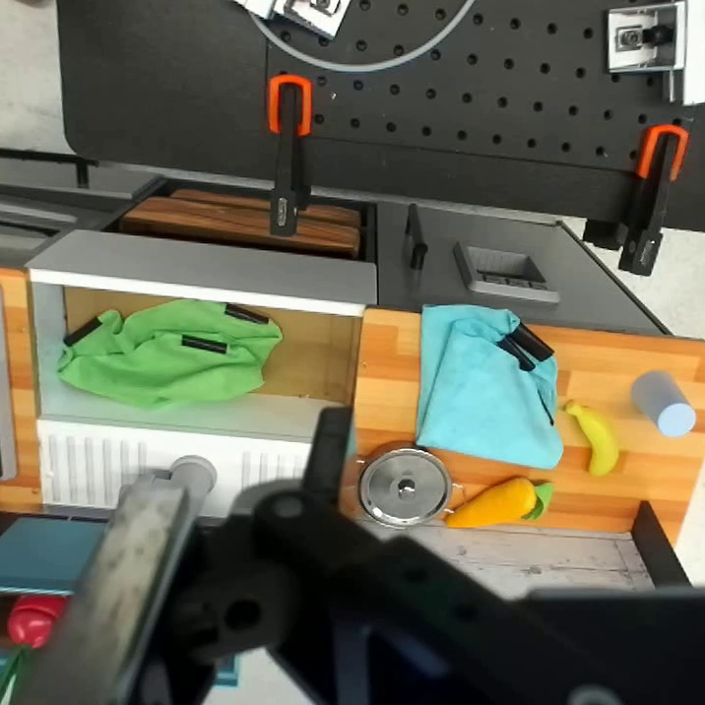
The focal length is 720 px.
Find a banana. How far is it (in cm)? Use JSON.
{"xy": [596, 440], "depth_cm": 74.9}
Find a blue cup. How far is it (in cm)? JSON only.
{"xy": [664, 403], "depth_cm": 69.8}
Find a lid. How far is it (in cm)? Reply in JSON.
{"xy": [405, 484], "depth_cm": 79.0}
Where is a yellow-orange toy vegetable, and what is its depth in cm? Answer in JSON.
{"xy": [494, 503], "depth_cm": 80.6}
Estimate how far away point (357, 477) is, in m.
0.801
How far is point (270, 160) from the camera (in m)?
0.541
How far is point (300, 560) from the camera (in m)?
0.105
